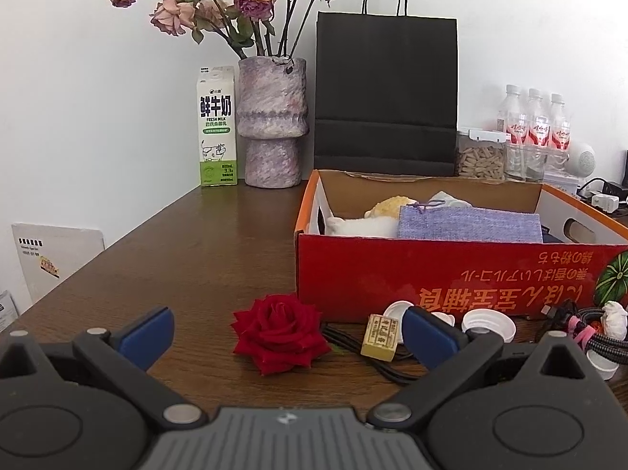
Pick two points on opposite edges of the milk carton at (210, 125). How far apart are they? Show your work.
True size ≈ 7.0 cm
Edge pixels: (198, 126), (234, 125)
Size in pixels = √((234 − 198)² + (126 − 125)²) = 36 px
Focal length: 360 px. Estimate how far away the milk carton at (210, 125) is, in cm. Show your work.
Depth = focal length × true size / size in pixels = 360 × 7.0 / 36 = 70.0 cm
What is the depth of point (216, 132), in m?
0.663
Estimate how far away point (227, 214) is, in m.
0.524
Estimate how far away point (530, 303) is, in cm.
23.3
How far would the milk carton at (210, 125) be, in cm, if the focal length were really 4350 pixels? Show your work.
Depth = focal length × true size / size in pixels = 4350 × 7.0 / 36 = 845.8 cm
